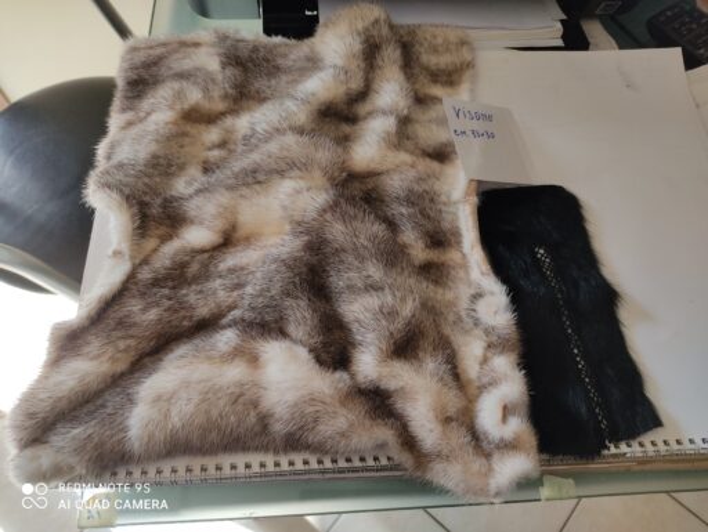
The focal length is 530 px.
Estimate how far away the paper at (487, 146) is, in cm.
40.3
